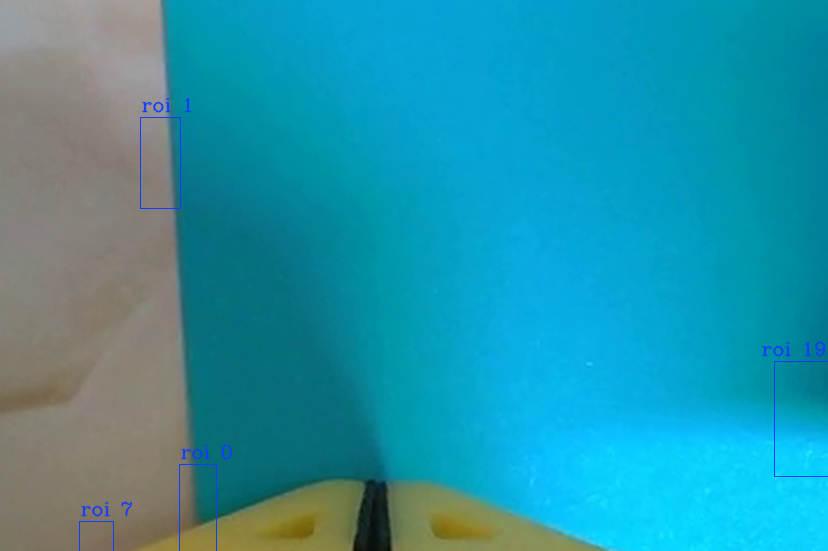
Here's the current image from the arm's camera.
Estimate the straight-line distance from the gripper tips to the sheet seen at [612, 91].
0.050m.
